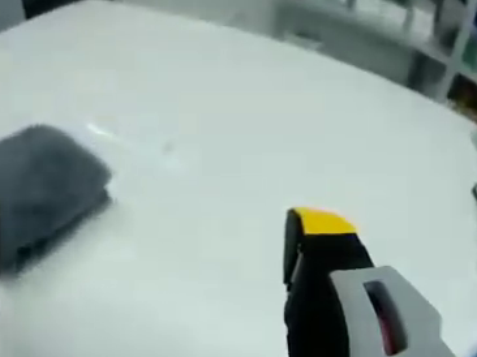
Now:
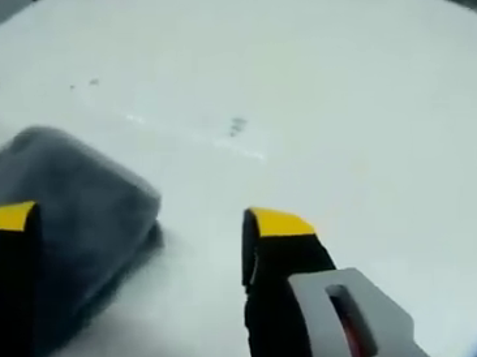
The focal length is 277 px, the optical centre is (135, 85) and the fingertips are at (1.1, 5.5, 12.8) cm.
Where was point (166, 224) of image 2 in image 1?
[113, 194]
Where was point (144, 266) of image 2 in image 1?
[100, 212]
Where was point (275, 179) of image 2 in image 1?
[186, 186]
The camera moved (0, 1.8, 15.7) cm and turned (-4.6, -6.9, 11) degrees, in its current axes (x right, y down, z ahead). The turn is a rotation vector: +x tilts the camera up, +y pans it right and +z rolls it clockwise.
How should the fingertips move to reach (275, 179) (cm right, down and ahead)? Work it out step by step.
Same point in image 1: (186, 186)
Lens distortion: too large to triangulate
Depth ≈ 20.3 cm
Right of the camera ≈ 11.9 cm
Down from the camera ≈ 8.0 cm
Offset = (right, down, depth) - fingertips = (11.9, 8.0, 20.3) - (1.1, 5.5, 12.8) = (10.8, 2.5, 7.5) cm
Between the fingers? no
